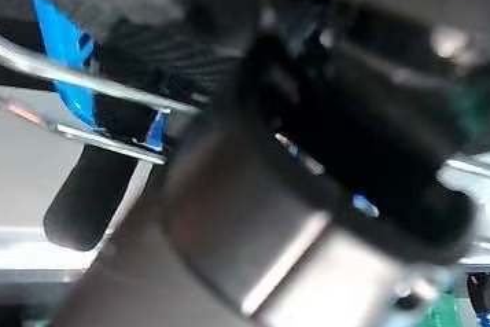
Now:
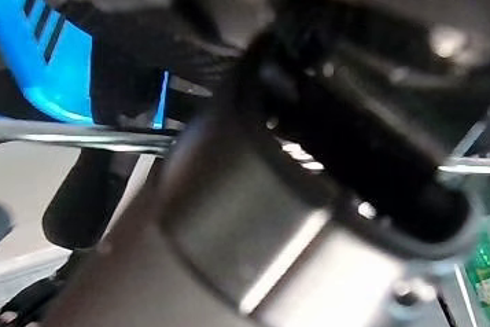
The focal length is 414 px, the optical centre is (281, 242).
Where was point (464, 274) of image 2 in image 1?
out of view
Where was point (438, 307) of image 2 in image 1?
out of view
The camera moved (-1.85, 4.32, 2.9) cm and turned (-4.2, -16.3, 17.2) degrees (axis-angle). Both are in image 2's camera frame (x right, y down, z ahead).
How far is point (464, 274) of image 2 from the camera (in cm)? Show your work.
In image 1: out of view, so can't triangulate
Estimated depth ≈ 66.4 cm
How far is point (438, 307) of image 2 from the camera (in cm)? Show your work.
In image 1: out of view, so can't triangulate
Estimated depth ≈ 65.0 cm
